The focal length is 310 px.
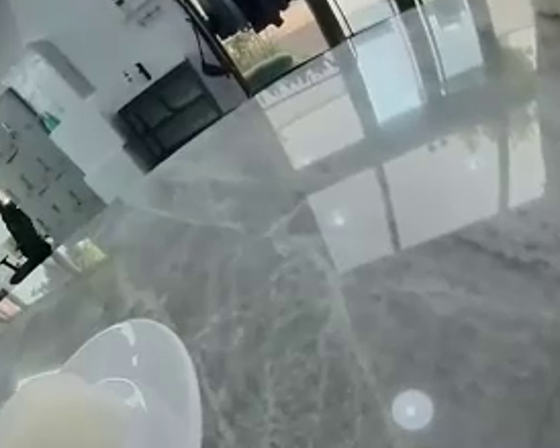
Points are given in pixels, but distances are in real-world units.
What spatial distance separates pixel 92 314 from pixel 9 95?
2.934 m

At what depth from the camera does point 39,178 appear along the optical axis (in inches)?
92.97

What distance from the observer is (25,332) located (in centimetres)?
23.9

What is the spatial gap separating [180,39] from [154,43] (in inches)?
8.68

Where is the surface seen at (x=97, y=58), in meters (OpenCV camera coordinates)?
(-1.404, -1.546, 2.361)

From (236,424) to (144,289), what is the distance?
13.4 centimetres

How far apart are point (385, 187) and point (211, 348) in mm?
125

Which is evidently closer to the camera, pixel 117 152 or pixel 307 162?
pixel 307 162

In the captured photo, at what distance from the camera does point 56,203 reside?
2528 mm

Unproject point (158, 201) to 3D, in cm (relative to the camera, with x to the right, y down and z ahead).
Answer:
(-12.7, -2.9, 32.3)

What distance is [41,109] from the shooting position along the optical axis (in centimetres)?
215.7

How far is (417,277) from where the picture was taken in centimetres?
13.0

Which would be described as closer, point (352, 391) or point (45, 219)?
point (352, 391)

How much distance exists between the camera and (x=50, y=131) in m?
2.210

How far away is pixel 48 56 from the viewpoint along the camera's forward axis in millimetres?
2047

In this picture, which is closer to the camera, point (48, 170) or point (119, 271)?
point (119, 271)

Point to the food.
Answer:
(39, 424)

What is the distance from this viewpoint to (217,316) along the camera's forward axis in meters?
0.155
